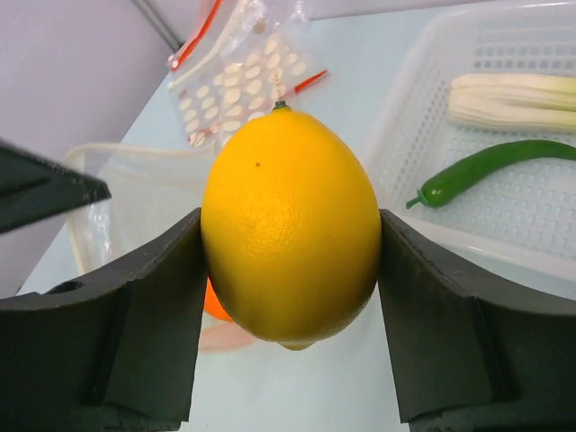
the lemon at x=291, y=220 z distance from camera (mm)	100
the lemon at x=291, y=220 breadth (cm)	6.2
